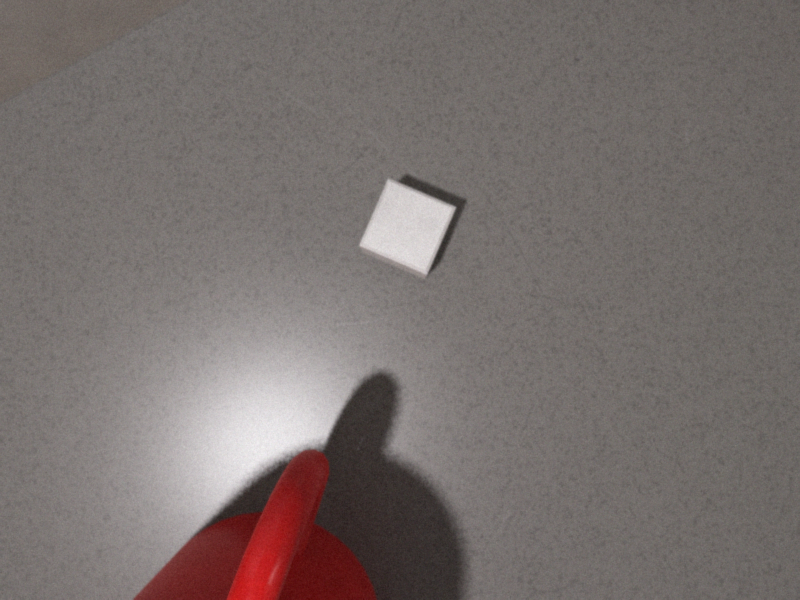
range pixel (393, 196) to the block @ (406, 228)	1.1 centimeters
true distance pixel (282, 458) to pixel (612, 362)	12.0 centimeters
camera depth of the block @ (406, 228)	19.4 centimeters
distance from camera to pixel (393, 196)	19.4 centimeters
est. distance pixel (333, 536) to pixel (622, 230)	14.6 centimeters
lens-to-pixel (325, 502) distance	21.5 centimeters
